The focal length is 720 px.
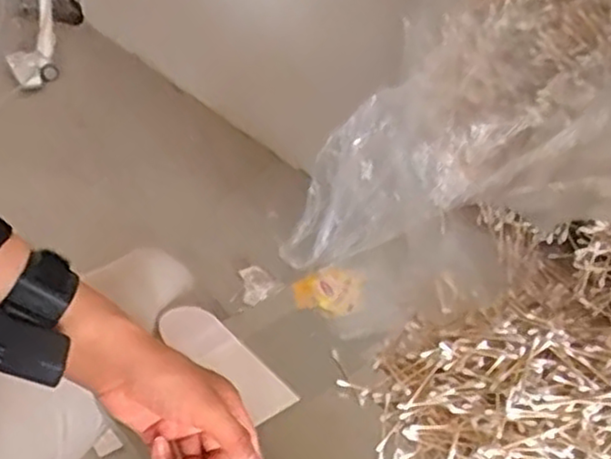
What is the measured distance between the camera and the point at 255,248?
5.270 ft

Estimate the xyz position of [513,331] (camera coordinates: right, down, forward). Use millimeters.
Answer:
(190, 93, 646)

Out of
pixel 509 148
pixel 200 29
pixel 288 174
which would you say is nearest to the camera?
pixel 509 148

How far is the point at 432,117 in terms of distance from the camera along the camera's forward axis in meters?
0.831

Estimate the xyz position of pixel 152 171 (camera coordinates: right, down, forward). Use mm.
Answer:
(-407, -151, 1960)

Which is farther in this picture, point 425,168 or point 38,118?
point 38,118

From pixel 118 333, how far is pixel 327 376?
24.4cm

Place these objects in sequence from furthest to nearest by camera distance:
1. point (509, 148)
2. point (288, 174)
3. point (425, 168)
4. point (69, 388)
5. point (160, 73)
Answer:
point (160, 73) > point (288, 174) > point (509, 148) > point (425, 168) > point (69, 388)

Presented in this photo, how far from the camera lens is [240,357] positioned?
0.719m

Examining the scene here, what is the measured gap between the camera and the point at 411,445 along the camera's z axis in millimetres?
596

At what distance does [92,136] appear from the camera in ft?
7.055

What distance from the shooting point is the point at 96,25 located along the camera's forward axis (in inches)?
96.61

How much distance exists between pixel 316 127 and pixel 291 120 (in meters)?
0.101

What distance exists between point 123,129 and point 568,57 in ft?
5.183

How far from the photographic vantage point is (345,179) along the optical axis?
2.634 ft

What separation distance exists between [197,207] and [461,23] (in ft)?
3.583

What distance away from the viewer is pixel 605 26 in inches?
28.90

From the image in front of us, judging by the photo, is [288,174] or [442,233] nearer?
[442,233]

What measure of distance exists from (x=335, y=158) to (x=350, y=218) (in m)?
0.070

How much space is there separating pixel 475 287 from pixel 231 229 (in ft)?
3.366

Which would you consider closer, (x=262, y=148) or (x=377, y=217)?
(x=377, y=217)

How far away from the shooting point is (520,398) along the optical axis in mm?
593

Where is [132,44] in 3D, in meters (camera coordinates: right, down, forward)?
(-0.532, -0.565, 2.303)
